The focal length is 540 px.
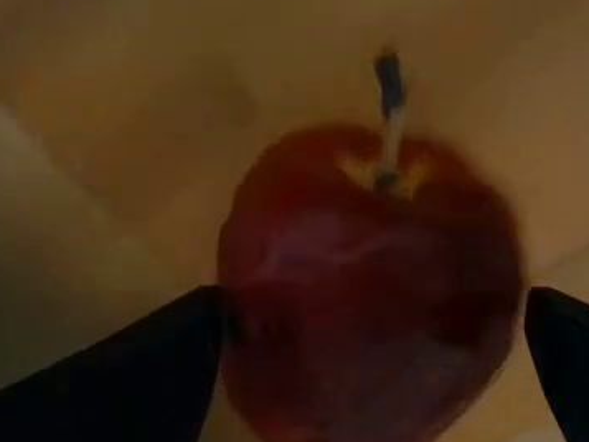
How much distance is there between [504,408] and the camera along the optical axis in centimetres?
18.7

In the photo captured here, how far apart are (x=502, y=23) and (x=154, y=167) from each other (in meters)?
0.104

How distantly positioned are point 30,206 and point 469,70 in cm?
13.1

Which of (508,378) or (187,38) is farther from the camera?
(508,378)

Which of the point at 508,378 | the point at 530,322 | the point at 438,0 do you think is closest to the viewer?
the point at 530,322

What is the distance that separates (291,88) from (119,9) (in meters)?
0.048

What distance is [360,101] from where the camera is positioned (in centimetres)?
14.6

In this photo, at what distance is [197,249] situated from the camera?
0.551ft

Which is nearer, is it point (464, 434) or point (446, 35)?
point (446, 35)

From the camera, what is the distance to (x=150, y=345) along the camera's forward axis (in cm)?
7.8

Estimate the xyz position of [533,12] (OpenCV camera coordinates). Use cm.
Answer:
(6.2, -5.4, 13.3)

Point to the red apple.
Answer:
[368, 309]

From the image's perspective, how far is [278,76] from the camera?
145 millimetres

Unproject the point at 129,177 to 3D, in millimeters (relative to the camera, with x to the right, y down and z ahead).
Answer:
(-48, -13, 159)

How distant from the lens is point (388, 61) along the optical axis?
141 millimetres

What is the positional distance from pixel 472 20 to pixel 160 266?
0.116 meters

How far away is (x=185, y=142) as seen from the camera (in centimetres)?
15.4

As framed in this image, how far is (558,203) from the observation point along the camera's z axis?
0.505 ft
